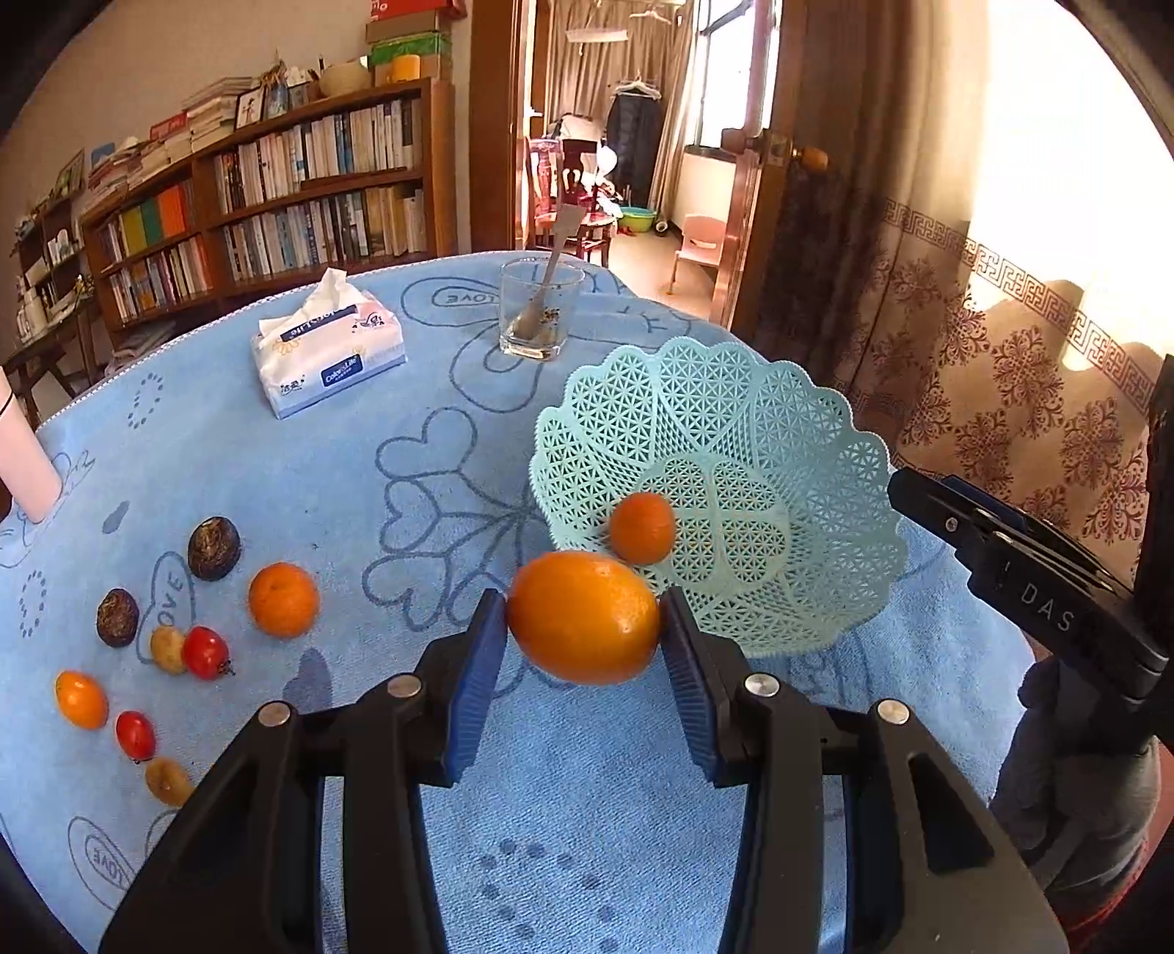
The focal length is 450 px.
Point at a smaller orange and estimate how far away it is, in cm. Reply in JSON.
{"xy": [642, 528], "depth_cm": 22.7}
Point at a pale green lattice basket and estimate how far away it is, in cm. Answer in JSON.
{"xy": [734, 366], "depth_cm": 29.9}
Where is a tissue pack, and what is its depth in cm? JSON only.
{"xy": [326, 360], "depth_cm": 30.9}
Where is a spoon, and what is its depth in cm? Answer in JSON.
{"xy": [531, 315], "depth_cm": 35.5}
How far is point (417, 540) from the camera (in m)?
0.246
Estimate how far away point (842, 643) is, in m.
0.211
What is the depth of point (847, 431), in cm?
26.0
